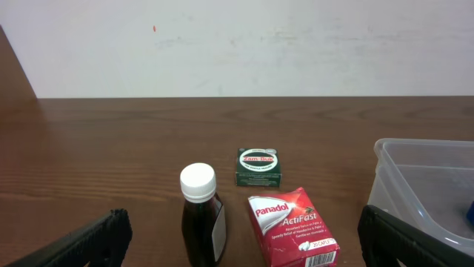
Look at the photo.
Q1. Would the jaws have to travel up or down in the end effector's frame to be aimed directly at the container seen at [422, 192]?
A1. down

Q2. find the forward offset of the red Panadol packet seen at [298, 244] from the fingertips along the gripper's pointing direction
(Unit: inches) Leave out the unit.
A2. 3.5

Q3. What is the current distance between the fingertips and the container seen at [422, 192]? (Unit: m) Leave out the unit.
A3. 0.296

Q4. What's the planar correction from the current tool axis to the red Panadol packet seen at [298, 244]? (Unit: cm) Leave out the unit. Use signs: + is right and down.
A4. [5.8, 12.2]

